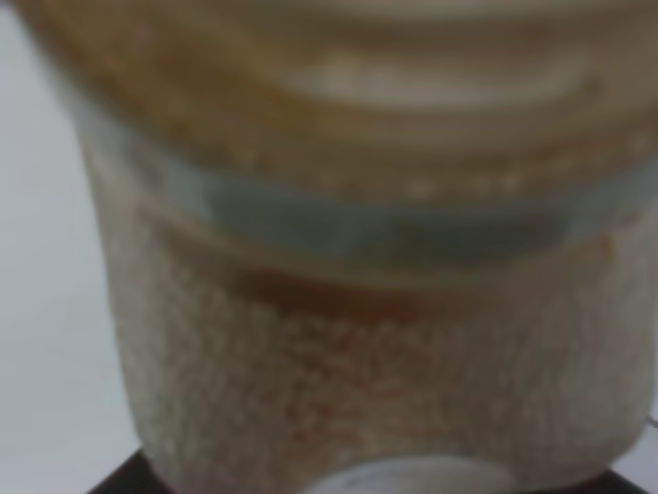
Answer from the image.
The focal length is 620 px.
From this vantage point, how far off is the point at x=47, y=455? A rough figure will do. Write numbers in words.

Nineteen centimetres.

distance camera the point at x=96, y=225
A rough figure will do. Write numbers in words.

Seventeen centimetres.

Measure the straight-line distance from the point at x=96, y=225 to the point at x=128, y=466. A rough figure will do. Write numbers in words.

Ten centimetres.

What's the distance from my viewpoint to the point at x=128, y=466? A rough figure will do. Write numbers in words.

Eight centimetres.

